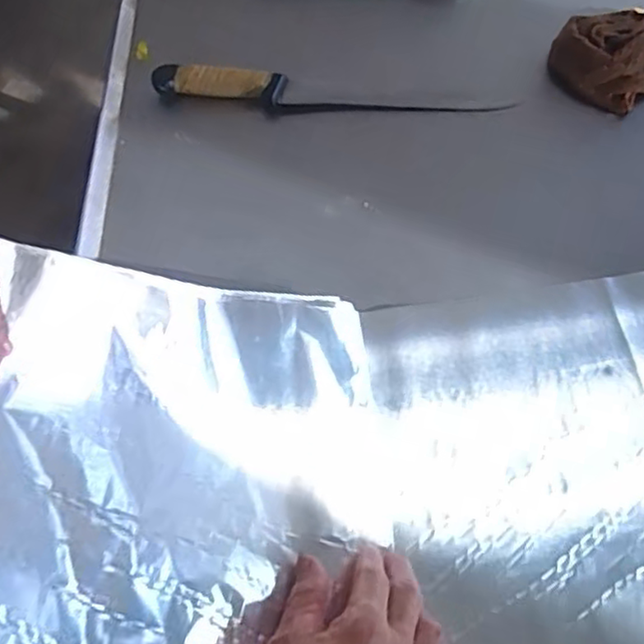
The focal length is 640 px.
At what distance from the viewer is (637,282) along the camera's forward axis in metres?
0.595

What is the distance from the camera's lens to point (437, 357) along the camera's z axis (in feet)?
1.887

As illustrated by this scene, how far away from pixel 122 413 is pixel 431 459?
234mm

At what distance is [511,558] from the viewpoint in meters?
0.497

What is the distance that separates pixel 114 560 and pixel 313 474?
15.5cm

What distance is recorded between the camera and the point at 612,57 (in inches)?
27.54

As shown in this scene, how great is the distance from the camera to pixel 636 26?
0.711m

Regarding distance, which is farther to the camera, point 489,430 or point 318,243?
point 318,243

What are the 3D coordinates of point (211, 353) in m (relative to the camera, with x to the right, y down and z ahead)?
(-0.078, 0.018, 0.518)

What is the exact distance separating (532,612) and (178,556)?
24.7 cm

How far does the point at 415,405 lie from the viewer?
556 millimetres

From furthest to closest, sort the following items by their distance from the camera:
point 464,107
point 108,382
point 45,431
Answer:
1. point 464,107
2. point 108,382
3. point 45,431

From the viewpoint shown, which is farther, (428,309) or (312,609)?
(428,309)

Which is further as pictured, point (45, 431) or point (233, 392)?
point (233, 392)

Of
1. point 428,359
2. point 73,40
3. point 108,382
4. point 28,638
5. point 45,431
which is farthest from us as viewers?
point 73,40

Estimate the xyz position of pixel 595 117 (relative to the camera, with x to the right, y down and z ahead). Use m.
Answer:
(0.329, -0.246, 0.702)

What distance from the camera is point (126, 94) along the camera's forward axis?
752mm

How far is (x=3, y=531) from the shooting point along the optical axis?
0.357m

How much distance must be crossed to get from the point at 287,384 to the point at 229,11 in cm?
67.4

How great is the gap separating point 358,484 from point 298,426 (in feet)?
0.204

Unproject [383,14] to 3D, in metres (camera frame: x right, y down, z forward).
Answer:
(0.088, -0.450, 0.874)

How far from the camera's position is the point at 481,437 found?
1.770 ft

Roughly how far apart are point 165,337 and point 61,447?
0.110 m
